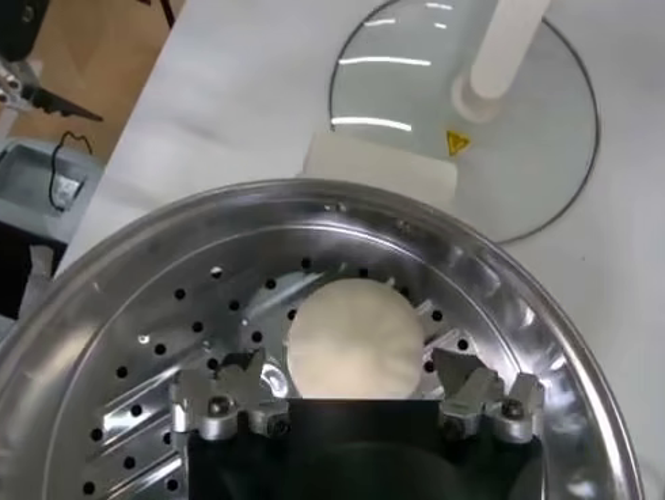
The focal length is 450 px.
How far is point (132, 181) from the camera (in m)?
0.43
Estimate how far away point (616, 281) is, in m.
0.44
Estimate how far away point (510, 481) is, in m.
0.13
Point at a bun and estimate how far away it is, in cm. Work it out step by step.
Position in the image: (352, 344)
Opposite edges: (287, 338), (424, 338)
Apparent size = 424 − 287 = 137 px
Real size ≈ 7.6 cm
Distance from the camera = focal length × real size ÷ apparent size = 450 × 7.6 ÷ 137 = 25.0 cm
